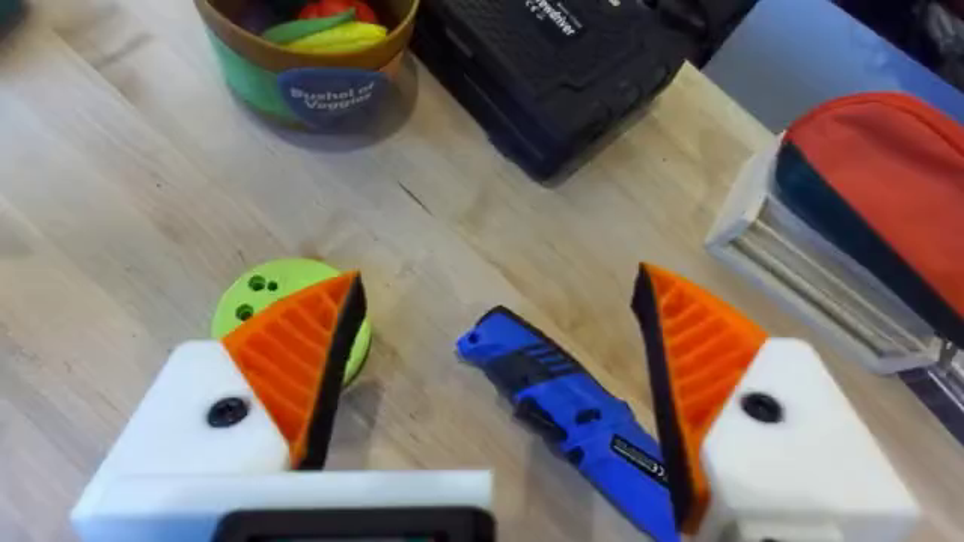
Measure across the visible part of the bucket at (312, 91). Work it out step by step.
True span ≈ 10.9 cm
Edge pixels: (220, 64), (399, 64)
Apparent span = 399 − 220 = 179 px
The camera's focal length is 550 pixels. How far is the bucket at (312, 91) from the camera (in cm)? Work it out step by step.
Depth = focal length × true span ÷ apparent span = 550 × 10.9 ÷ 179 = 33.5 cm
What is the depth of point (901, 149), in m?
0.37
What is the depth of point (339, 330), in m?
0.18
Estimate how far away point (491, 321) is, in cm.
34.5
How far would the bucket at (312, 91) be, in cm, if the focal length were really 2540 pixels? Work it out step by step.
Depth = focal length × true span ÷ apparent span = 2540 × 10.9 ÷ 179 = 154.7 cm
